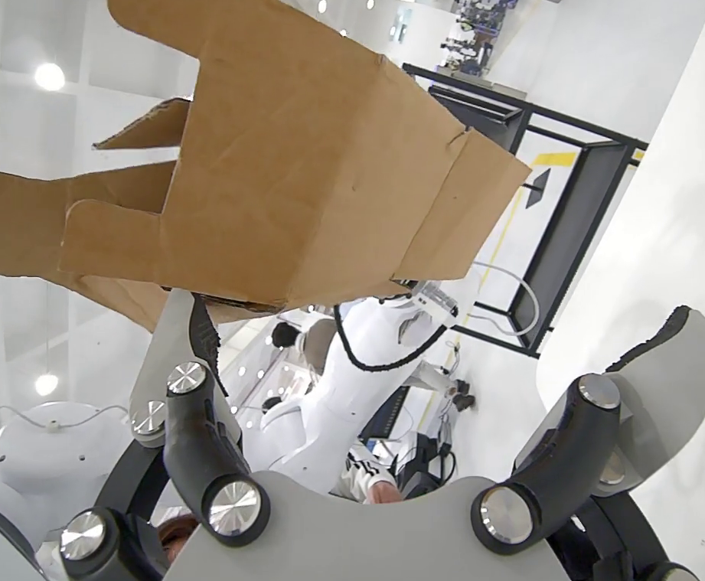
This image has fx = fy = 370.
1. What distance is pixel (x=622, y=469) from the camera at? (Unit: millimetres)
75 millimetres
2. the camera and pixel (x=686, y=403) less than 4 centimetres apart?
no
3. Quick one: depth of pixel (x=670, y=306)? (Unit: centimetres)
29.6 centimetres
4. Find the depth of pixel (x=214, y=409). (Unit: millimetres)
85 millimetres
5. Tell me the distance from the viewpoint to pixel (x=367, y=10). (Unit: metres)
4.838 metres
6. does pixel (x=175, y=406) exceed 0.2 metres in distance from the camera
no
